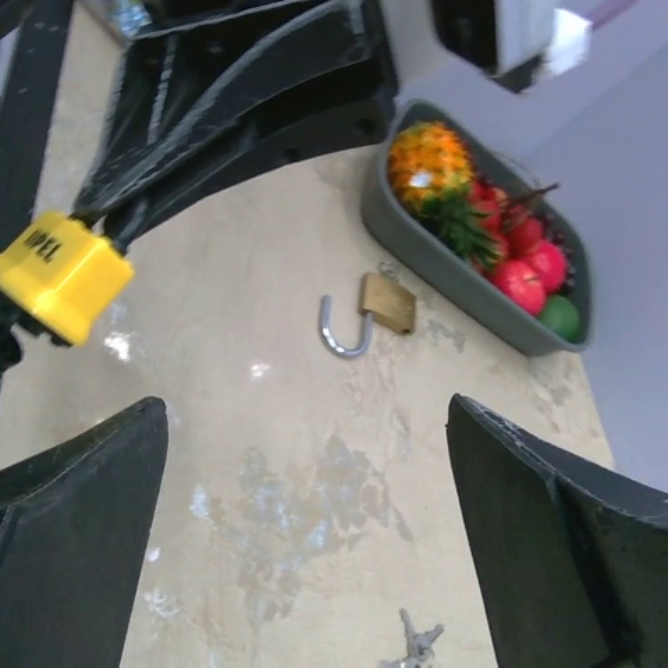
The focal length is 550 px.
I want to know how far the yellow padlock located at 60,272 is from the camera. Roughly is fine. Roughly 18 centimeters
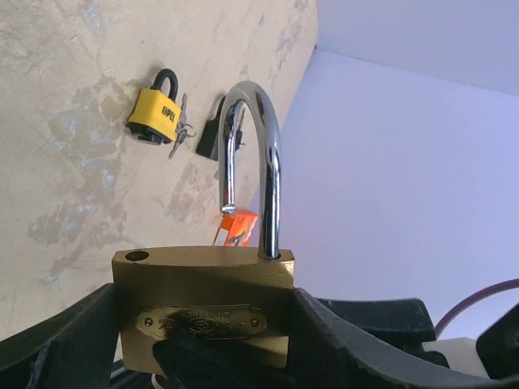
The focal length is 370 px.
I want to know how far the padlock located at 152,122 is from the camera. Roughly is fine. Roughly 32 centimeters
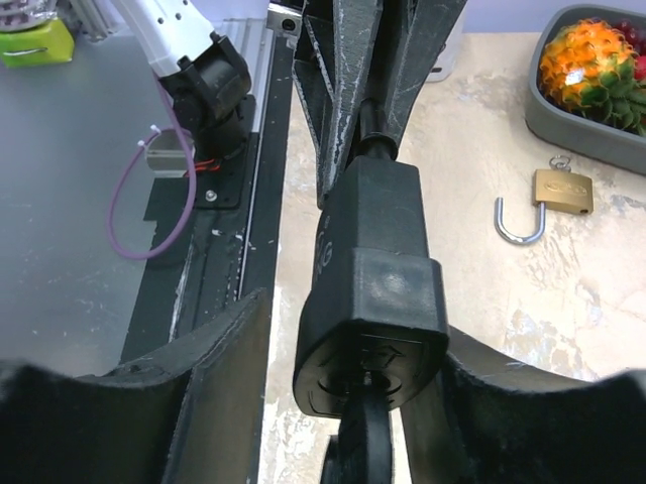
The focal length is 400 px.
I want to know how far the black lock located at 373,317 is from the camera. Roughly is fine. Roughly 7 centimeters
